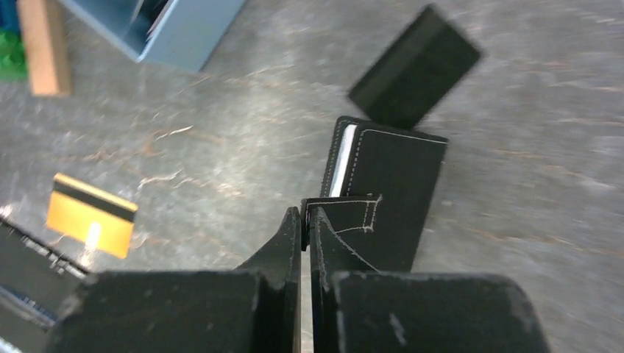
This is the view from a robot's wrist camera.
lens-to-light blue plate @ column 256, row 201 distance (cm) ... not visible
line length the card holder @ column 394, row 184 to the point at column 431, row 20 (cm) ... 12
